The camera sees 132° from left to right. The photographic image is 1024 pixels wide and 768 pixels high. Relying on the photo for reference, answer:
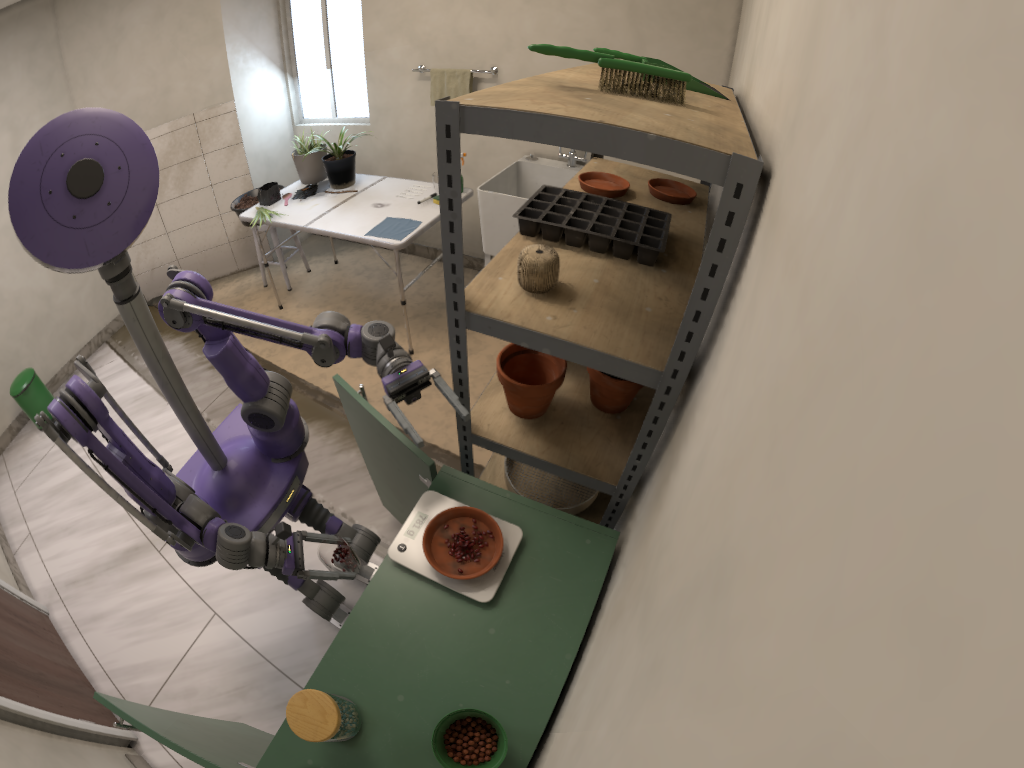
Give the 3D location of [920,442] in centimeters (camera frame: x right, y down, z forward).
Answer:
(12.1, 1.7, 9.2)

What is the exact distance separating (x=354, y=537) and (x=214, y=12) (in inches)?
120.02

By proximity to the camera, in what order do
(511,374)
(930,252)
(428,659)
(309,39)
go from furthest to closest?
(309,39), (511,374), (428,659), (930,252)

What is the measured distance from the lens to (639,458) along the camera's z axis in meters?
0.826

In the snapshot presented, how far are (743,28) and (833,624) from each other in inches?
71.70

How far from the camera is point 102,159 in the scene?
0.368 metres

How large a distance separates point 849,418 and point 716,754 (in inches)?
5.87

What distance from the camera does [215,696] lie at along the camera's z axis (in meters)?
1.089

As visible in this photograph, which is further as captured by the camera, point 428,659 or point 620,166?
point 620,166

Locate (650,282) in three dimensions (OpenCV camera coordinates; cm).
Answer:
(27.5, -20.2, 84.2)

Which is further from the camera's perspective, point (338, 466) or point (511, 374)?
point (338, 466)

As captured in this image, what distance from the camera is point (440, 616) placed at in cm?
71.8

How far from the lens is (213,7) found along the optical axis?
156.4 cm

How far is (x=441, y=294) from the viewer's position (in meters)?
2.720

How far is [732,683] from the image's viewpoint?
5.87 inches

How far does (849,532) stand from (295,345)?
0.860 meters

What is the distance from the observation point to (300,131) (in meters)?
2.634

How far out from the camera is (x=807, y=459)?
0.570 ft

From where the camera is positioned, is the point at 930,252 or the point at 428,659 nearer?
the point at 930,252

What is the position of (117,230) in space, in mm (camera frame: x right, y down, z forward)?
(-539, -210, 414)

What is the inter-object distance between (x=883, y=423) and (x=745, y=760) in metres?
0.130

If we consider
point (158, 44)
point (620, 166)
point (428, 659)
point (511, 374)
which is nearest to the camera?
point (428, 659)

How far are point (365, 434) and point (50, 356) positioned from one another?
9.715 feet
